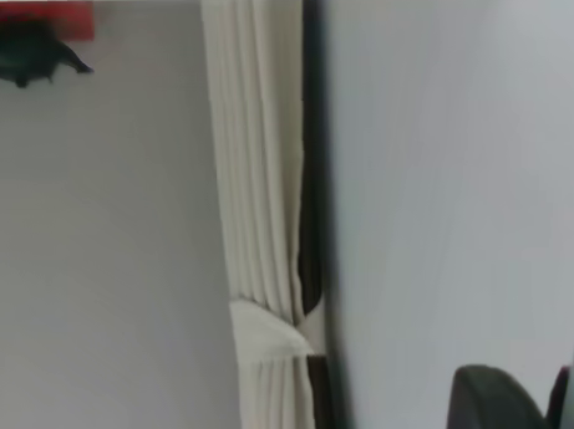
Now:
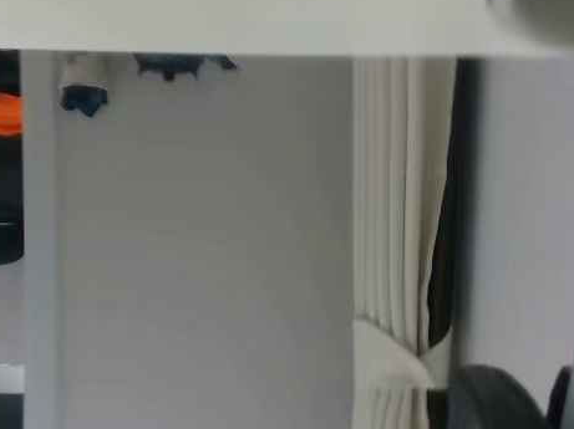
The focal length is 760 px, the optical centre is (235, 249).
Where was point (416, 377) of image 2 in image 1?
[295, 346]
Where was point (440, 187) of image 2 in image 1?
[297, 161]
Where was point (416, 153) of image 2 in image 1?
[271, 131]
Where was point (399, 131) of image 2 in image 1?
[253, 111]
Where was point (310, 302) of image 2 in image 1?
[188, 295]
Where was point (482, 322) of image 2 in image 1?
[349, 281]
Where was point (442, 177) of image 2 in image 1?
[298, 151]
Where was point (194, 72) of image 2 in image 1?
[49, 77]
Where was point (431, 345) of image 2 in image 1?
[306, 313]
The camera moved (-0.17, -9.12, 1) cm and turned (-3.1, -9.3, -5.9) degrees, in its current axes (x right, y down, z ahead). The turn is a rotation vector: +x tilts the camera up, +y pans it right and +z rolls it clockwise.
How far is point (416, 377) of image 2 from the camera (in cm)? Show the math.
Match in image 1: (295, 346)
Lens distortion: small
Without the rotation = (295, 346) rotated by (3.1, 9.3, 5.9) degrees = (412, 319)
Disparity in y = 319 - 377 = -58 px
Pixels from centre = 319 - 249 = 70 px
Depth = (focal length · move down - pixels from centre · move ahead) / disparity = (760 · (-9.12) - 70 · 1) / (-58) = (-6931.2 - 70) / (-58) = -7001.2 / (-58) = 120.7 cm
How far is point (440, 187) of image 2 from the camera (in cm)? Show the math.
Match in image 1: (297, 161)
Lens distortion: small
Without the rotation = (297, 161) rotated by (3.1, 9.3, 5.9) degrees = (436, 130)
Disparity in y = 130 - 187 = -57 px
Pixels from centre = 130 - 249 = -119 px
Depth = (focal length · move down - pixels from centre · move ahead) / disparity = (760 · (-9.12) - (-119) · 1) / (-57) = (-6931.2 - (-119)) / (-57) = -6812.2 / (-57) = 119.5 cm
